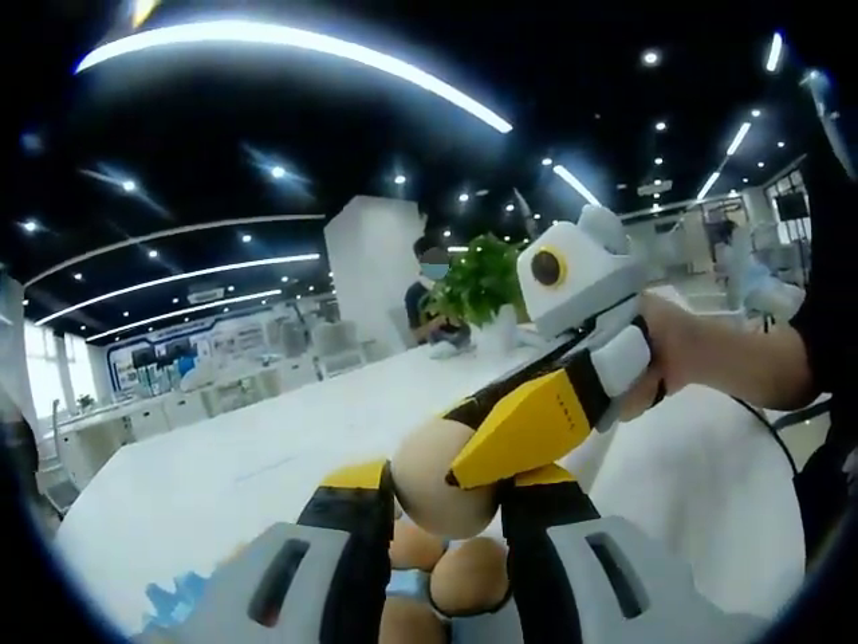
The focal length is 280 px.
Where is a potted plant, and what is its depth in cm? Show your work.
Location: (476, 289)
Endpoints: (471, 327), (489, 233)
Apparent span = √((489 - 471)² + (327 - 233)²) = 96 px
Physical span ≈ 27.6 cm
Distance = focal length · physical span / apparent span = 280 · 27.6 / 96 = 80.5 cm
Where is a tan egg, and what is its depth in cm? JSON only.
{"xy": [429, 486], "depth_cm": 8.6}
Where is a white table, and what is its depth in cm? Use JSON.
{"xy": [228, 470], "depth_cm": 32.1}
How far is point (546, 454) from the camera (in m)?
0.083
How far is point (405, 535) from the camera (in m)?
0.127
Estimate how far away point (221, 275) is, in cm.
404.0
